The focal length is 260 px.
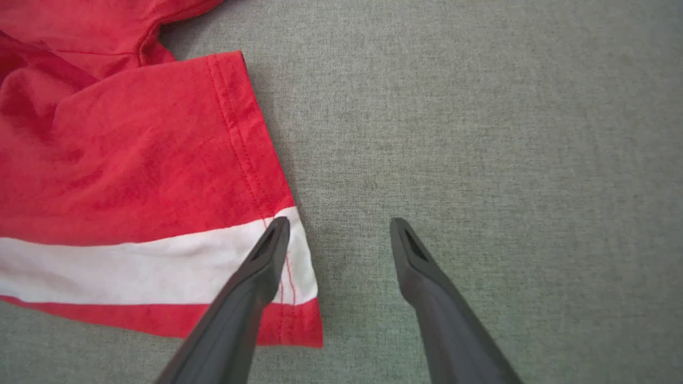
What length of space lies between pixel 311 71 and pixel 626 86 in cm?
18.9

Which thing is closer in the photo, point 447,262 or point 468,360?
point 468,360

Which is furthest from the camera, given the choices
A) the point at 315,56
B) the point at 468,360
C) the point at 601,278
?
the point at 315,56

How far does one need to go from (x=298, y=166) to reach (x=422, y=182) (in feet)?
0.216

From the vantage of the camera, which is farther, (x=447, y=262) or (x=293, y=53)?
(x=293, y=53)

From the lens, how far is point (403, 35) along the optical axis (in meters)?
0.164

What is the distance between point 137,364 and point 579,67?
0.293m

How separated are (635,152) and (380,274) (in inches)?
6.10

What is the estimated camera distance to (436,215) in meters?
0.131

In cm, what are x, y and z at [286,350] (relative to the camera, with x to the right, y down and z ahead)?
(-2.7, 6.5, 12.1)

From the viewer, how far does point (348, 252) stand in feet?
0.427

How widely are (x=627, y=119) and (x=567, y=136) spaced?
4.2 centimetres

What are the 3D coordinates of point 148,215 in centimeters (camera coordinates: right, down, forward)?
(-9.6, 0.2, 12.7)

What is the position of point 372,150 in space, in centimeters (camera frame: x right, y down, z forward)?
(1.6, -3.3, 14.2)

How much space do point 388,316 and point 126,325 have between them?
12.7cm

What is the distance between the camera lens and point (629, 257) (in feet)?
0.400

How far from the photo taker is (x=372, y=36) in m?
0.164

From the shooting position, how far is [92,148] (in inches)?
5.28

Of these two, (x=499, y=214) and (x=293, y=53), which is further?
(x=293, y=53)

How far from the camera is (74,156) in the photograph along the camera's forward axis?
135mm

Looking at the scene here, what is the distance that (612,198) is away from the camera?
13.0cm

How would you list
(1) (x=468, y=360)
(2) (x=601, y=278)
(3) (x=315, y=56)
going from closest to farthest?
(1) (x=468, y=360), (2) (x=601, y=278), (3) (x=315, y=56)

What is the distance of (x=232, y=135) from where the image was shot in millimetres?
133
